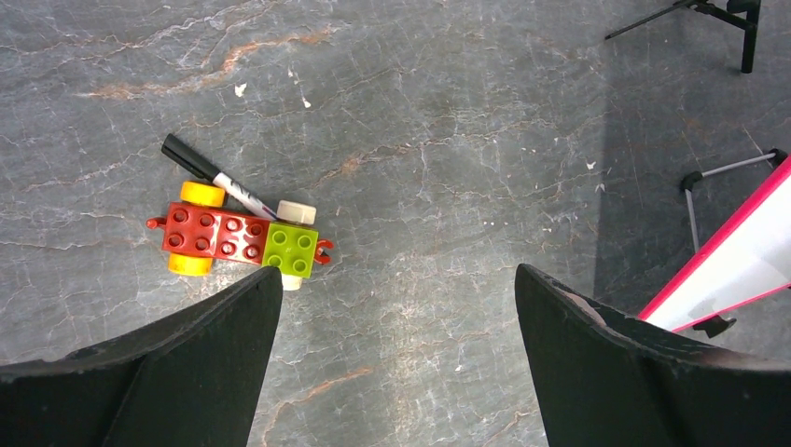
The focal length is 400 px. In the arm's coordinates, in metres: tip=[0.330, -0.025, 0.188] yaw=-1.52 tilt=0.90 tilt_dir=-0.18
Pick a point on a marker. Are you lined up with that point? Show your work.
Marker: at (179, 153)
Where the gripper would land if lowered straight down: (335, 244)
Offset right in the picture: about -0.108 m
Offset up in the picture: about 0.067 m
Picture right, in the arm's axes = (cos(yaw), sin(yaw)) = (cos(-1.52), sin(-1.52)) = (0.051, -0.999)
Picture up, in the arm's axes = (-sin(yaw), cos(yaw)) = (0.999, 0.051)
Move = offset right * picture right + offset up * picture up = -0.108 * (0.051, -0.999) + 0.067 * (0.999, 0.051) = (0.061, 0.111) m
Target = tip + move = (0.330, -0.025) + (0.061, 0.111) = (0.391, 0.086) m
Length of the move = sqrt(0.061^2 + 0.111^2) = 0.127 m
Lined up (within 0.02 m)? 0.127 >= 0.02, so no
